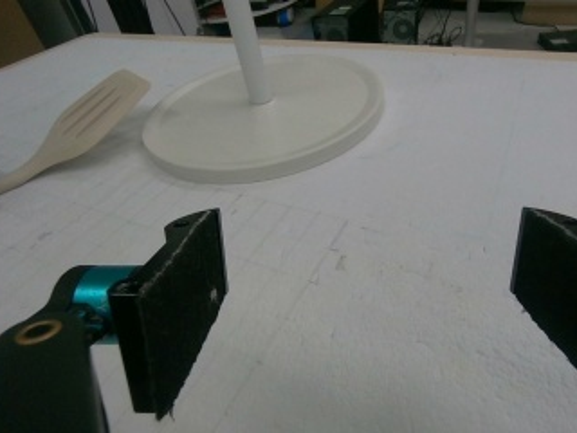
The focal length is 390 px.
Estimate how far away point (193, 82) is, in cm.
39.0
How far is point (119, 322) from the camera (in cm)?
6.4
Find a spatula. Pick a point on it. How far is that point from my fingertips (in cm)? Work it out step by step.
Where the fingertips would meet: at (359, 238), depth ~ 11.2 cm
Spatula: at (91, 118), depth ~ 31.6 cm
Ahead = object depth - fingertip depth = 31.6 - 11.2 = 20.4 cm
Right of the fingertips ~ -20.2 cm
Down from the fingertips ~ -8.6 cm
Straight-line distance = sqrt(ahead**2 + right**2 + down**2) = sqrt(20.4**2 + (-20.2)**2 + (-8.6)**2) = 30.0 cm
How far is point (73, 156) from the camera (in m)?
0.302
